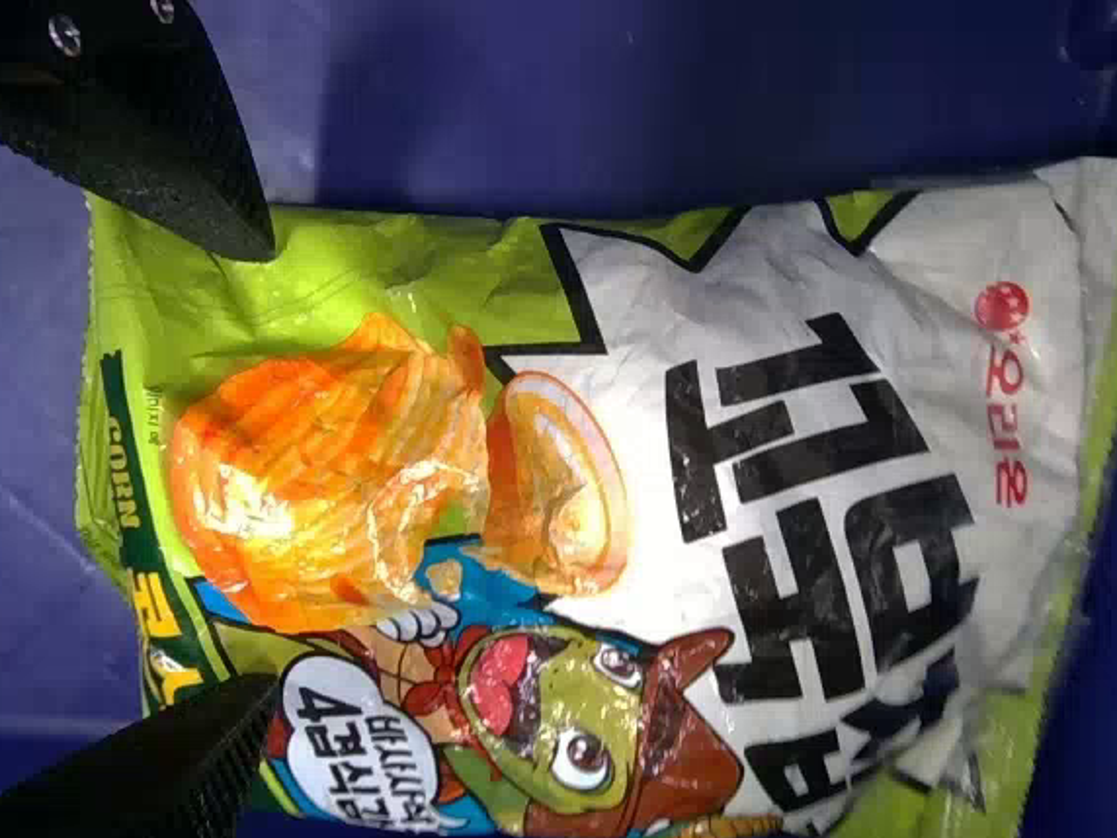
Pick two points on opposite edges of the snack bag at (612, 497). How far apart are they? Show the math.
Physical span: about 22.6 cm
Edge pixels: (79, 468), (1095, 525)
Span in the image = sqrt((1095 - 79)^2 + (525 - 468)^2) = 1018 px
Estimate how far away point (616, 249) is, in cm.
15.5
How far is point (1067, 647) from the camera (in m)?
0.172
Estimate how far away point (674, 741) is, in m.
0.164
